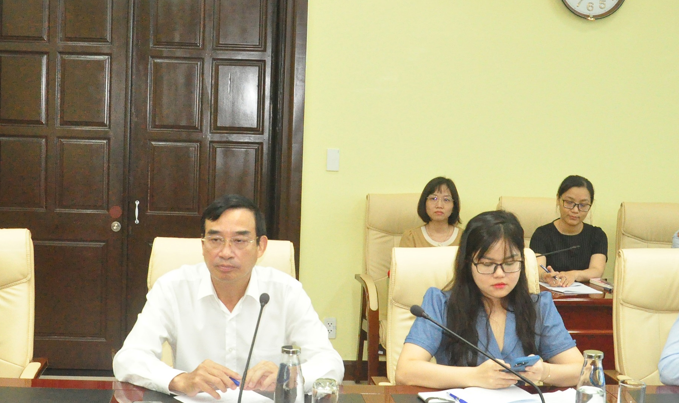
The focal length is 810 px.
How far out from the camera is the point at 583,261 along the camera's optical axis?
4069 millimetres

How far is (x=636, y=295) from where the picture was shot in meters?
2.58

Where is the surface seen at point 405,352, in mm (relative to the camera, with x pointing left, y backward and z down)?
(-176, -2192, 405)

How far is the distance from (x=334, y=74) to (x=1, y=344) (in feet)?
7.46

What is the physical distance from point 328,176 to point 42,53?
162 cm

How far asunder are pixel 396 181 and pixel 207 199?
1.01 meters

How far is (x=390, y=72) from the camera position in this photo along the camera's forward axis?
13.9 ft

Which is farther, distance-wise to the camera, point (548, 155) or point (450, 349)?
point (548, 155)

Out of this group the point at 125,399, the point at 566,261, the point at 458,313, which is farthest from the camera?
the point at 566,261

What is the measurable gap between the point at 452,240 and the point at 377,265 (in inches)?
16.3

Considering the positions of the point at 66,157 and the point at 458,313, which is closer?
the point at 458,313

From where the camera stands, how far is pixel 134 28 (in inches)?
165

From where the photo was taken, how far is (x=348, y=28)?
165 inches

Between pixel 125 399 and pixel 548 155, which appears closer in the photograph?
pixel 125 399

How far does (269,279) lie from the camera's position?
2366 mm

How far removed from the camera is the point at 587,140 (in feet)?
14.4

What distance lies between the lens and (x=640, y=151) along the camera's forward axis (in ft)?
14.6

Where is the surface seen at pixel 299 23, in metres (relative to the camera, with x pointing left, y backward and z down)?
(0.21, -4.13, -0.91)

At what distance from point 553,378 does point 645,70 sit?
276 cm

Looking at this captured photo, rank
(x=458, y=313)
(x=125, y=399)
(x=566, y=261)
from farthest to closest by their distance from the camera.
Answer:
(x=566, y=261)
(x=458, y=313)
(x=125, y=399)

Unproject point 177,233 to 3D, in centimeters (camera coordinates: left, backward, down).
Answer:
(86, -429, 17)

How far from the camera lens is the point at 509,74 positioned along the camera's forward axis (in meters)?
4.31

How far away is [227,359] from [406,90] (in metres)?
2.28
